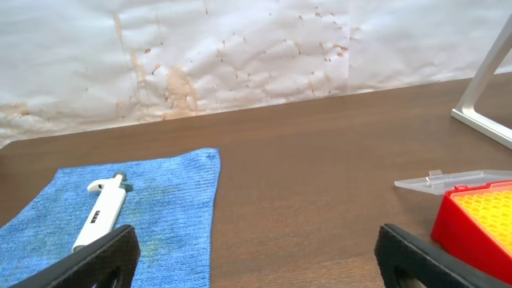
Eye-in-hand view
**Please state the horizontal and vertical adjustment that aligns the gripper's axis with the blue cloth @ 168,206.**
12.8 centimetres to the left; 16.2 centimetres down

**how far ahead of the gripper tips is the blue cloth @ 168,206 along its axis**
About 20.3 centimetres

